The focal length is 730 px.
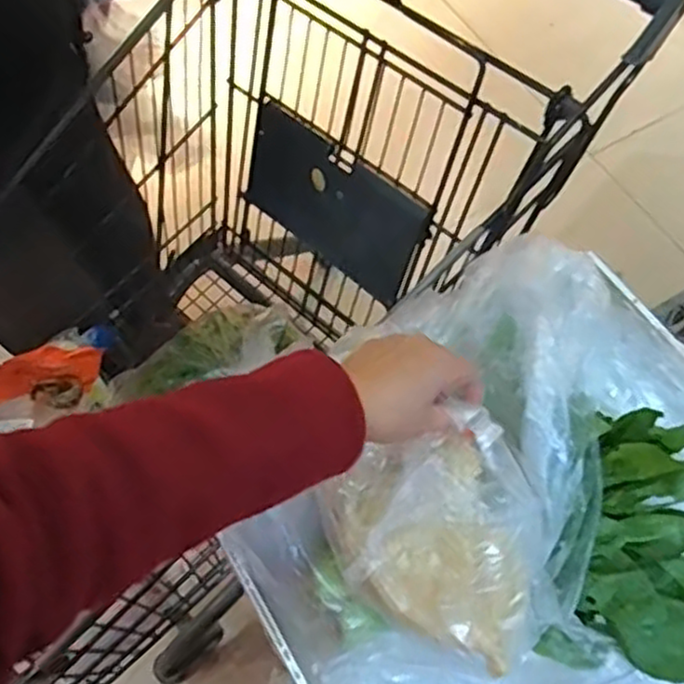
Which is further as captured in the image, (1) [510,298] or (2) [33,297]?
(2) [33,297]

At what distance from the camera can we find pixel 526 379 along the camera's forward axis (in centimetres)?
52.7

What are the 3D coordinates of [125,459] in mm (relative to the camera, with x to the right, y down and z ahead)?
(-107, 58, 370)

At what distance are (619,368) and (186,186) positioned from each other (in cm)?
68.1

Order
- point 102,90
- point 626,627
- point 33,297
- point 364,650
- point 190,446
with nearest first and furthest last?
1. point 190,446
2. point 626,627
3. point 364,650
4. point 102,90
5. point 33,297

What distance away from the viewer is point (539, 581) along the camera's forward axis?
0.52m

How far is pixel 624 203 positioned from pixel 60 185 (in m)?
1.31

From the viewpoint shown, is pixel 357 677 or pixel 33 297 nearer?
pixel 357 677

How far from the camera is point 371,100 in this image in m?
0.81

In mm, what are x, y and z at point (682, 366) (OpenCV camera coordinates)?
(285, 20, 601)

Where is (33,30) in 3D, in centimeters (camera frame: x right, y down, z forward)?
(-33.1, -33.5, 78.3)

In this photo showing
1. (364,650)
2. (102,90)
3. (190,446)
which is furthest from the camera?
(102,90)

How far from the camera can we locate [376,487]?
539mm

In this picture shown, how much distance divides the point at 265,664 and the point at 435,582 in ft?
3.13

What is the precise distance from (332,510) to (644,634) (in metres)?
0.23

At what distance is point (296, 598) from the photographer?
1.891 ft

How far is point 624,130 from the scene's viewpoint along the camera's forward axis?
5.874ft

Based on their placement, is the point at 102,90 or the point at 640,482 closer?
the point at 640,482

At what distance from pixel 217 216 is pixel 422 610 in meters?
0.77

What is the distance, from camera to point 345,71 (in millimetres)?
805

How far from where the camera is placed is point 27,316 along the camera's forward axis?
3.085ft

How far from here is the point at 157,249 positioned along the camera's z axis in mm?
1087

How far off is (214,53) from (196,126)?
4.26 inches
